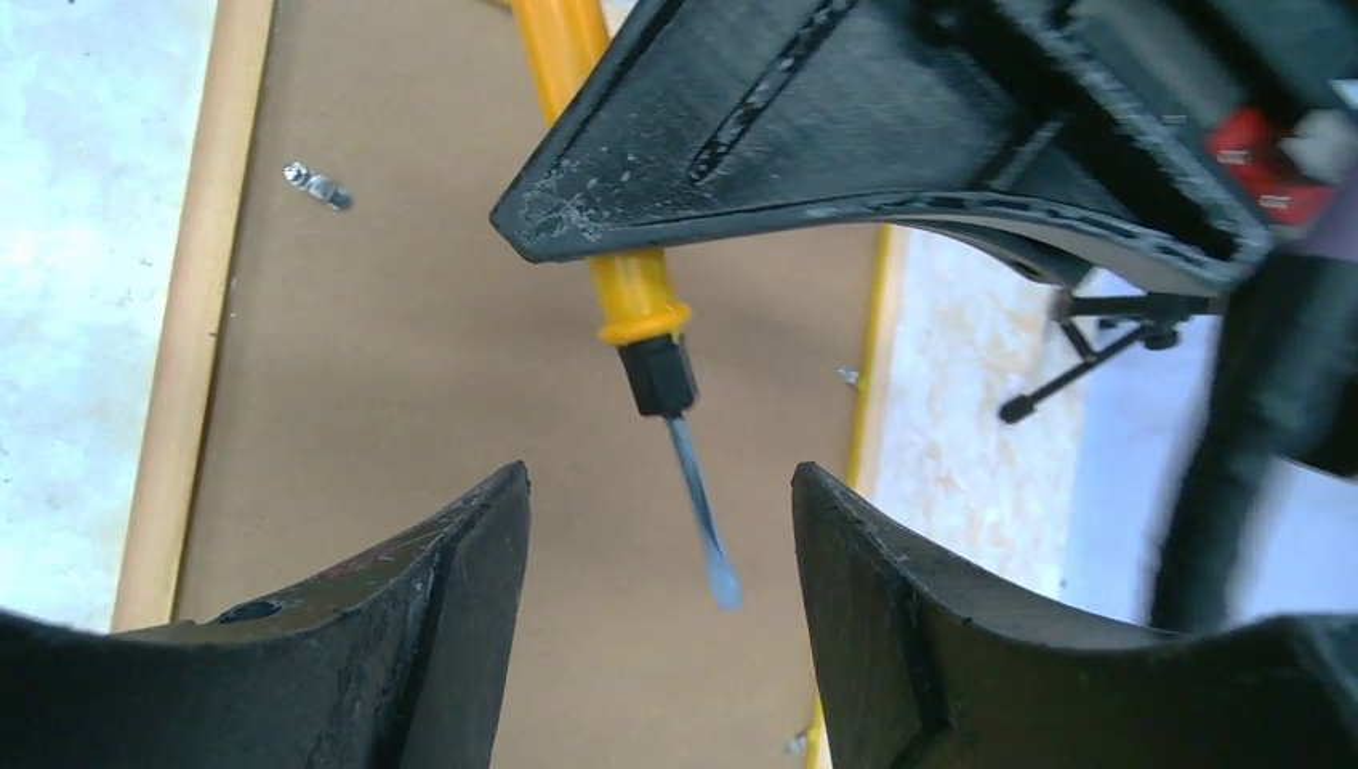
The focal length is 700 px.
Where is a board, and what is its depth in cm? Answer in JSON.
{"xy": [417, 351], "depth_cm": 27.1}
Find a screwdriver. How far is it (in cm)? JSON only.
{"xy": [639, 290], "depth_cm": 12.8}
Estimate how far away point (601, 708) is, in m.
0.33
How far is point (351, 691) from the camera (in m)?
0.07
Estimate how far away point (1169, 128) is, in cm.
9.8
